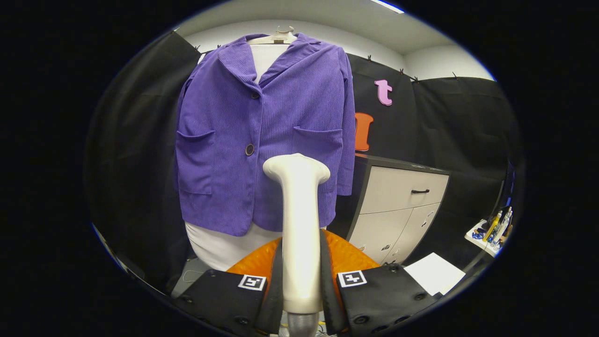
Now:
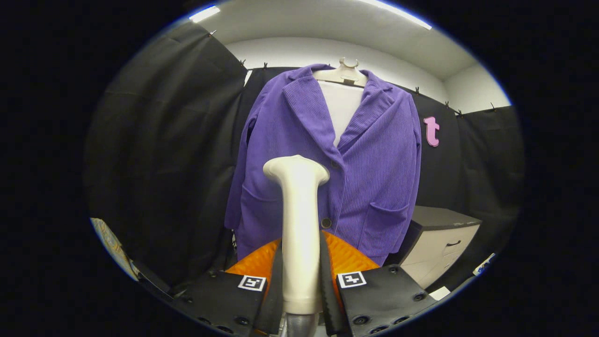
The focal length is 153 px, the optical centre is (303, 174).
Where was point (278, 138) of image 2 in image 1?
[209, 87]
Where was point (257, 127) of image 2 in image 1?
[192, 84]
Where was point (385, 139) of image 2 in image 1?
[307, 75]
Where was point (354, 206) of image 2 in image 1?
[276, 130]
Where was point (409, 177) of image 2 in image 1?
[337, 105]
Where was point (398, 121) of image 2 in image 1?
[322, 63]
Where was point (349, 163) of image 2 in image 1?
[268, 93]
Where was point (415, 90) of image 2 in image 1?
[367, 57]
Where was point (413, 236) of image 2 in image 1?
[362, 173]
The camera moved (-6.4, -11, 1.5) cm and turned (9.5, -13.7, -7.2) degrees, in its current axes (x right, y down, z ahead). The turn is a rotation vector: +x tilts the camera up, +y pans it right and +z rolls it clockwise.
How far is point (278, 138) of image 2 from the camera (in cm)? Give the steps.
Match in image 1: (209, 87)
Lens distortion: too large to triangulate
Depth ~ 28.2 cm
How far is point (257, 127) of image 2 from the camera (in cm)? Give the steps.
Match in image 1: (192, 84)
Lens distortion: too large to triangulate
Depth ~ 28.0 cm
